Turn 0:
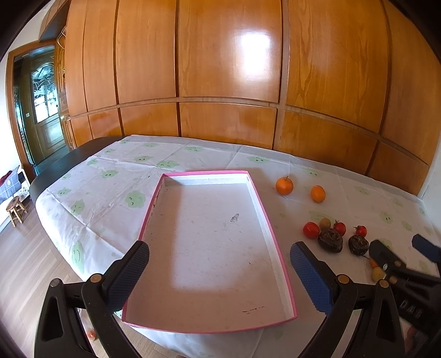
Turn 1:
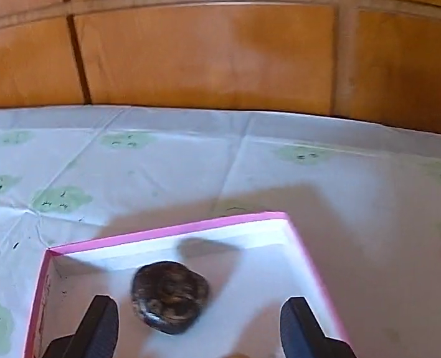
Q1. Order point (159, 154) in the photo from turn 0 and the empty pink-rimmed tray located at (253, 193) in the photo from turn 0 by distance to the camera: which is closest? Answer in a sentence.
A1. Of point (159, 154) in the photo from turn 0 and the empty pink-rimmed tray located at (253, 193) in the photo from turn 0, the lower depth value goes to the empty pink-rimmed tray located at (253, 193) in the photo from turn 0.

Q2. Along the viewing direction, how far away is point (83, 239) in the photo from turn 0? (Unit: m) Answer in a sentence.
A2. Relative to the camera, point (83, 239) in the photo from turn 0 sits at a depth of 0.234 metres.

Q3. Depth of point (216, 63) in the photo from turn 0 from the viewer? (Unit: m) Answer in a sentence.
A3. The depth of point (216, 63) in the photo from turn 0 is 0.452 metres.

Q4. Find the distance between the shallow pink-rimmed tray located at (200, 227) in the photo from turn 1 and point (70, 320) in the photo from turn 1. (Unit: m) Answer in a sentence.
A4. A string stretched from the shallow pink-rimmed tray located at (200, 227) in the photo from turn 1 to point (70, 320) in the photo from turn 1 would measure 0.120 metres.

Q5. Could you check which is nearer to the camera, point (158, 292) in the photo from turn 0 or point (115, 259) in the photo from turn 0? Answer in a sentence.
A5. When point (158, 292) in the photo from turn 0 and point (115, 259) in the photo from turn 0 are compared by distance to the camera, the closer is point (158, 292) in the photo from turn 0.

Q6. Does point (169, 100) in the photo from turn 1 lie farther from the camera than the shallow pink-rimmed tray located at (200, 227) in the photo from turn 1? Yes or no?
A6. yes

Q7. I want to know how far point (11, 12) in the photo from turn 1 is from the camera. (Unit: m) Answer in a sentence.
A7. Relative to the camera, point (11, 12) in the photo from turn 1 sits at a depth of 0.515 metres.

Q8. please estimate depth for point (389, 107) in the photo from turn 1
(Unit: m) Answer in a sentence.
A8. Looking through the camera, point (389, 107) in the photo from turn 1 is about 0.475 metres away.

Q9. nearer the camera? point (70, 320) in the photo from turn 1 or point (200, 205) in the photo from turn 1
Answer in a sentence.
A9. Of point (70, 320) in the photo from turn 1 and point (200, 205) in the photo from turn 1, the one in front from the camera's view is point (70, 320) in the photo from turn 1.

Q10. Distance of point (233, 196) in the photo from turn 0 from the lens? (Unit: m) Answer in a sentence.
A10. The camera is separated from point (233, 196) in the photo from turn 0 by 0.337 metres.

